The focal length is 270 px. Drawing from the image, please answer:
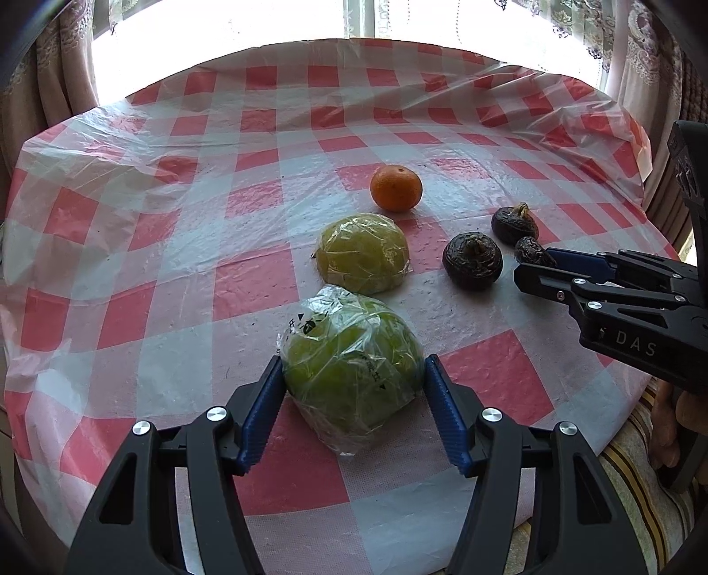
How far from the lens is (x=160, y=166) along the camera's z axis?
0.258 metres

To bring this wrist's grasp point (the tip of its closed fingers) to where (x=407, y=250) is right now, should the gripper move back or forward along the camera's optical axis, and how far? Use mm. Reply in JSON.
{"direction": "forward", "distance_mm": 36}

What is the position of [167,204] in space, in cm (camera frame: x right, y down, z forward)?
(-21.4, -10.1, 24.5)

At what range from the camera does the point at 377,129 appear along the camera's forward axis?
368mm

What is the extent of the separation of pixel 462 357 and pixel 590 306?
0.233 ft

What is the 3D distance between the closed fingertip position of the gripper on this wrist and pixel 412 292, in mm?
58

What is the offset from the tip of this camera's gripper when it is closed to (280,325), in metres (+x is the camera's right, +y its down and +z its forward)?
(-0.042, -0.017, 0.018)

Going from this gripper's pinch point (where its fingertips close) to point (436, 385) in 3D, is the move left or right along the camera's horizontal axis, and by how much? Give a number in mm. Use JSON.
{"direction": "right", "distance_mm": 30}

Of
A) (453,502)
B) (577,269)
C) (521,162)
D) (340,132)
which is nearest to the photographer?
(453,502)

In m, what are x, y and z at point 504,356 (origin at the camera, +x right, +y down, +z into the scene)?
(0.081, 0.035, 0.131)

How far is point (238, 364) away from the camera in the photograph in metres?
0.133

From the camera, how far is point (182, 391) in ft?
0.397

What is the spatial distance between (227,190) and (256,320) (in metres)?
0.181

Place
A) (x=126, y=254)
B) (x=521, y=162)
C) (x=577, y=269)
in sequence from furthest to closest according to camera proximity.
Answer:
(x=521, y=162), (x=126, y=254), (x=577, y=269)

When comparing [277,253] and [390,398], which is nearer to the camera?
[390,398]

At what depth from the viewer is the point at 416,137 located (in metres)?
0.344

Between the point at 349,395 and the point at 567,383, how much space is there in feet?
0.419

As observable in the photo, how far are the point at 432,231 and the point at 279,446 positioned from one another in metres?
0.174

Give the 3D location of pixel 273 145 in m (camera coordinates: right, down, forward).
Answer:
(-0.116, -0.209, 0.332)

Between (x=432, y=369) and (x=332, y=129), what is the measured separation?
401mm

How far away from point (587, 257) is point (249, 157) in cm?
38.1

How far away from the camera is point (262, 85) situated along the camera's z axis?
355 millimetres

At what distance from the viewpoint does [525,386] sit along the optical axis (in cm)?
11.8

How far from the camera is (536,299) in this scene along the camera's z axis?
6.09 inches

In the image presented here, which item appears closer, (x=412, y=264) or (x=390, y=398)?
(x=390, y=398)

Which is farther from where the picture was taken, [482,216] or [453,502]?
[482,216]

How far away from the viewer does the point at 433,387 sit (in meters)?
0.097
